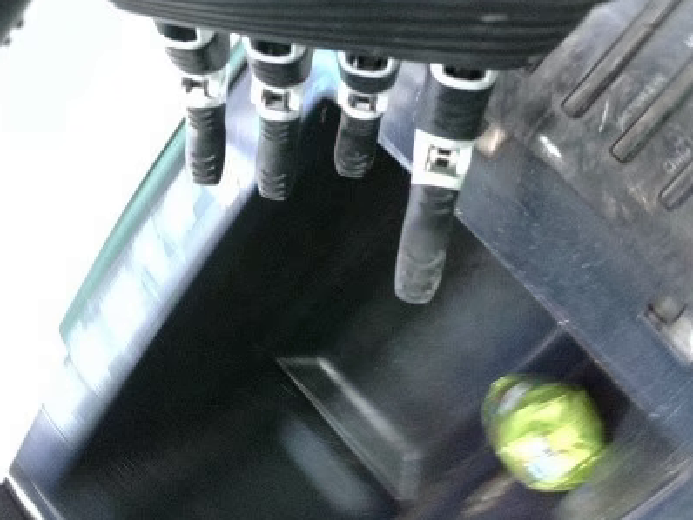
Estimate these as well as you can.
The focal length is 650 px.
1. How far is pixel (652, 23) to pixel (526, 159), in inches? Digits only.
1.9
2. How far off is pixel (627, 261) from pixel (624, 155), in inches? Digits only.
1.1
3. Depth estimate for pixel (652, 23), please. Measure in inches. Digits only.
5.9
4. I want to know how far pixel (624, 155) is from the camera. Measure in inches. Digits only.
6.2
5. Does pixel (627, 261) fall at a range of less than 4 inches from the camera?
No
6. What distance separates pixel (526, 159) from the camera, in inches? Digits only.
6.6
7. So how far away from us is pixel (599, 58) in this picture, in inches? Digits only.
6.1
